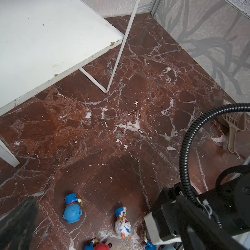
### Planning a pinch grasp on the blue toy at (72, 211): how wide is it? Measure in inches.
1.2 in

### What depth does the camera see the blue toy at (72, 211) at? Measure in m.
0.254 m

